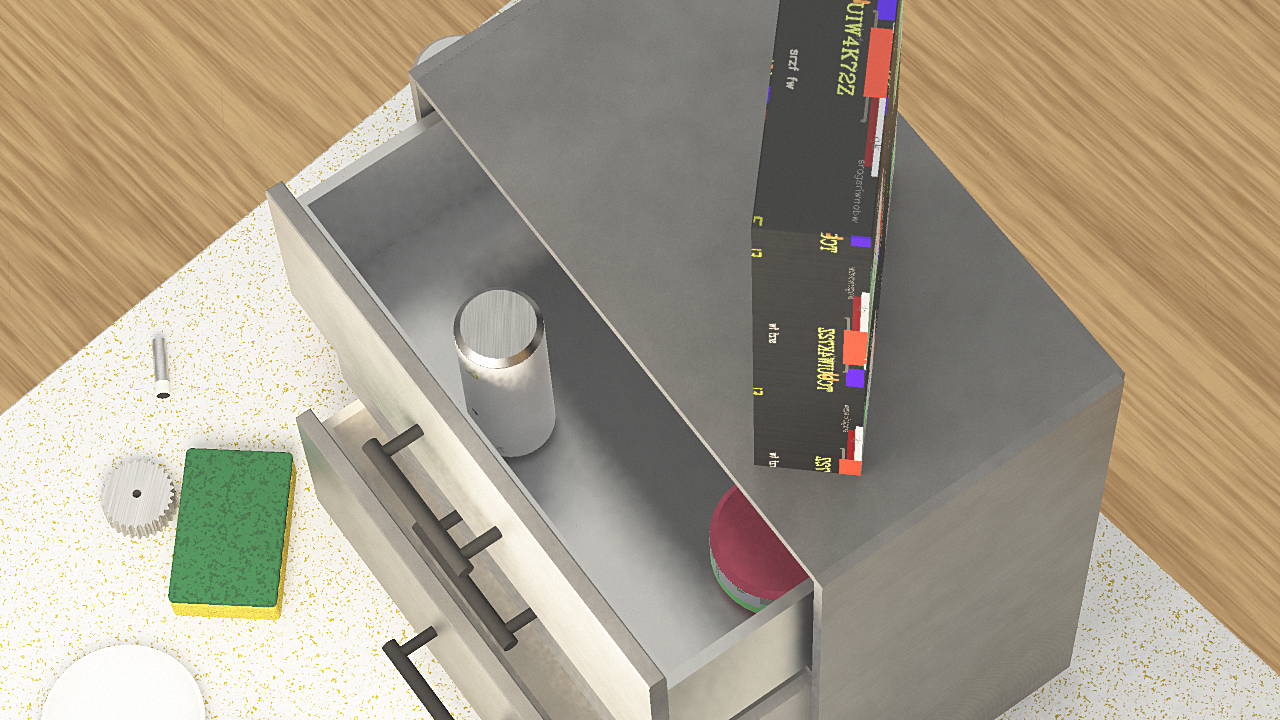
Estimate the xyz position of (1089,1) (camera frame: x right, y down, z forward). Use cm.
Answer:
(42.3, -33.8, 355.8)

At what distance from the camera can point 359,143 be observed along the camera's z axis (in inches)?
108.80

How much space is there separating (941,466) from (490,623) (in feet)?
1.147

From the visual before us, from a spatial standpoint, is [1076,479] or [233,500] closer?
[1076,479]

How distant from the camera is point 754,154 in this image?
223.5 cm

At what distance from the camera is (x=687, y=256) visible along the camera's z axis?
7.240ft

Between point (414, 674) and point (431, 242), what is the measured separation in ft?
0.996

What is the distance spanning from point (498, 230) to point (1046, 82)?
124.5 cm

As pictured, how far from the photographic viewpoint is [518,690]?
2418mm

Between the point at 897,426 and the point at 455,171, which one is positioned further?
the point at 455,171

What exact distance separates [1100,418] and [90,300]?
4.872ft

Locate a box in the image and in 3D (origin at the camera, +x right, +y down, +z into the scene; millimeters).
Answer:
(822, 229), at (91, -65, 1884)

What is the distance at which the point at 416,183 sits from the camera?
2336mm

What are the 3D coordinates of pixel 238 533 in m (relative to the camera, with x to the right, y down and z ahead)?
(-0.276, 0.119, 2.599)

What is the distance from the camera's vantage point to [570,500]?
230.0cm

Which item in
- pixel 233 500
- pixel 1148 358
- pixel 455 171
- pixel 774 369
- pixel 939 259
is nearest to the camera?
pixel 774 369

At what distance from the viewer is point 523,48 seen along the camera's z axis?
89.43 inches

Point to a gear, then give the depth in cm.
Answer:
[138,499], 262.3 cm

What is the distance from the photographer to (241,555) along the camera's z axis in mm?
2591
